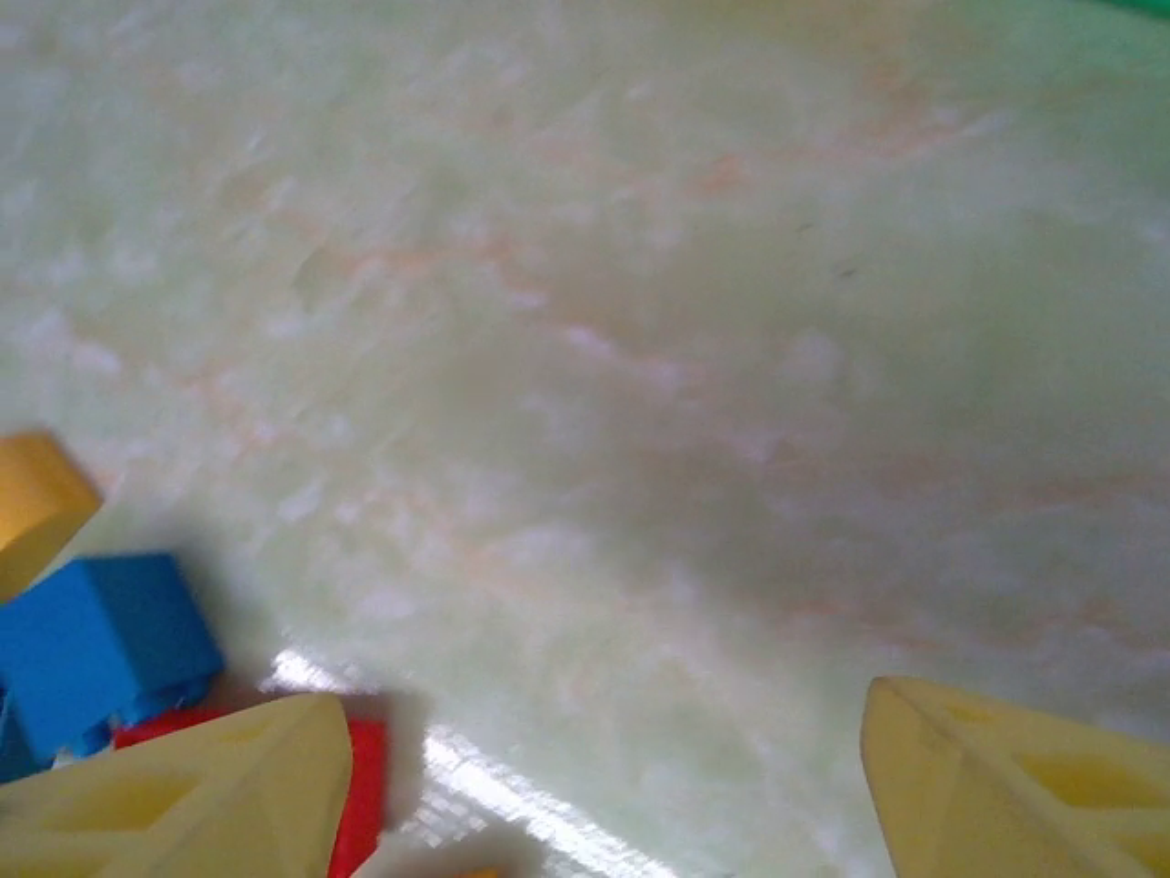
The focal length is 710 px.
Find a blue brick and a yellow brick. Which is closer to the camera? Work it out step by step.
Blue brick: at (101, 644), depth: about 17.2 cm
Yellow brick: at (33, 503), depth: about 20.0 cm
Depths: 17.2 < 20.0
Closer to the camera: blue brick
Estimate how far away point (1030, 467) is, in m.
0.172
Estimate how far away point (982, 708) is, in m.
0.079
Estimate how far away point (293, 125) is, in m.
0.216
